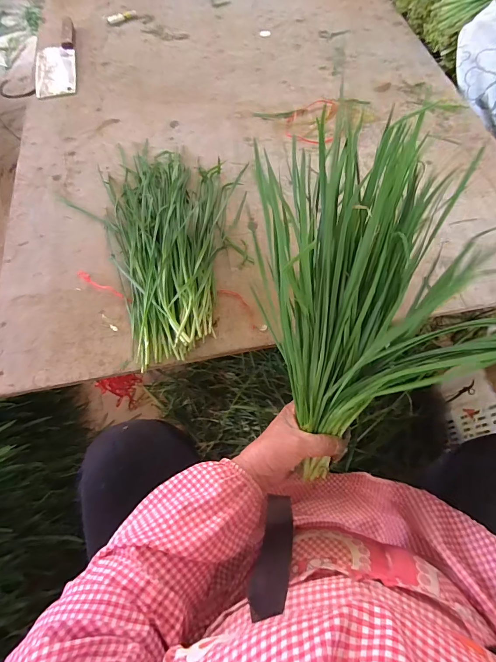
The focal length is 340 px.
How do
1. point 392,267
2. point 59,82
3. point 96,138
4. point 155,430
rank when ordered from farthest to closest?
point 59,82 > point 96,138 > point 155,430 > point 392,267

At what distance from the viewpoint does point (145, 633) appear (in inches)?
10.23

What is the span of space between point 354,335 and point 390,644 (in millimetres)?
234

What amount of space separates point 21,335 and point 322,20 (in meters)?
0.959

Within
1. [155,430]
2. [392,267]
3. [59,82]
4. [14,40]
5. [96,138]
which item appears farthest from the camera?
[14,40]

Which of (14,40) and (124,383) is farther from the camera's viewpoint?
(14,40)

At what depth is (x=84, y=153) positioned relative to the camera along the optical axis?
2.152 feet

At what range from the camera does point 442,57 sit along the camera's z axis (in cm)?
73.9

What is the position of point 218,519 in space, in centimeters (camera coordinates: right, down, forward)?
(-2.8, 17.9, 32.2)

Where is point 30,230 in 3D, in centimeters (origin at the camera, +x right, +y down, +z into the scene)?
(-37.5, -17.4, 58.3)

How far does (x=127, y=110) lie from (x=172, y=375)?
597mm

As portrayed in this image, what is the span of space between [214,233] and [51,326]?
0.292 meters

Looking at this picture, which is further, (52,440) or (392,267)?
(52,440)

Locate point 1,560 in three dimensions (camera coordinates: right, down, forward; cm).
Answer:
(-36.5, 33.9, 50.1)

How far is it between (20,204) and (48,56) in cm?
45.6

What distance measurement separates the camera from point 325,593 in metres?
0.271

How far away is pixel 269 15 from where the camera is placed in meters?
0.853

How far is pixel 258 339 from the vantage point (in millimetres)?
493

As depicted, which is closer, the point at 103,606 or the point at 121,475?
the point at 103,606

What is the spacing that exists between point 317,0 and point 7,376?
1.107m

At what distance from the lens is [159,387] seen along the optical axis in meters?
0.852

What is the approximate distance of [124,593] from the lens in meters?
0.277

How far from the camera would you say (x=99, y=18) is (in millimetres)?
855
